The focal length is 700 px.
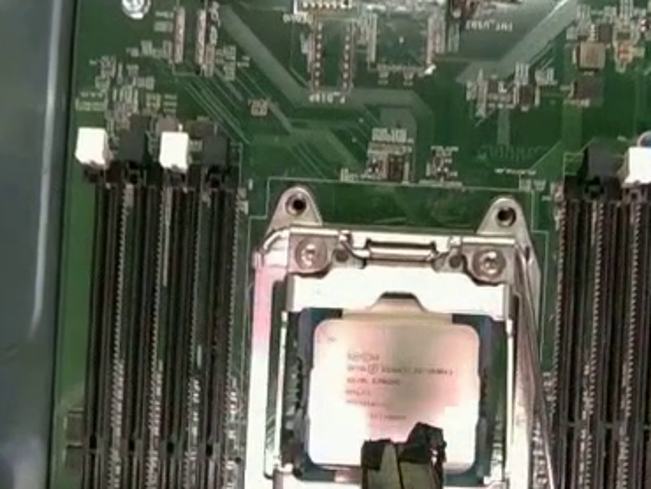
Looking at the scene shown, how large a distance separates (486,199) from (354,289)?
0.04 metres

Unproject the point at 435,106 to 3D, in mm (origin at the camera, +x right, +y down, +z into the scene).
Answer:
(30, -38, 187)

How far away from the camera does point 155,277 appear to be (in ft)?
0.63

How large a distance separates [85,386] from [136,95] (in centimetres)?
8.0

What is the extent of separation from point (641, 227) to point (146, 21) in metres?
0.14

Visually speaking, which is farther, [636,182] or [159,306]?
[159,306]

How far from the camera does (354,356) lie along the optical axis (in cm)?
18.5

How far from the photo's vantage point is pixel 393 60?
187mm

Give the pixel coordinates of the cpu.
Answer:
(386, 370)

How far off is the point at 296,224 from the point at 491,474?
0.08 meters

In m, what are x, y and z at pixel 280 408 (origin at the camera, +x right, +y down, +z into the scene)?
(-0.012, 0.044, 0.191)

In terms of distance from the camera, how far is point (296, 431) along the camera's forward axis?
0.19 m

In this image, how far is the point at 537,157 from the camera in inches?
7.37

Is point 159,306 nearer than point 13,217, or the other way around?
point 13,217

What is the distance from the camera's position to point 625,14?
18.3 cm

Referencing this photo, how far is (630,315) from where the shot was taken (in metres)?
0.19

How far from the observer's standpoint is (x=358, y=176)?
0.19 metres
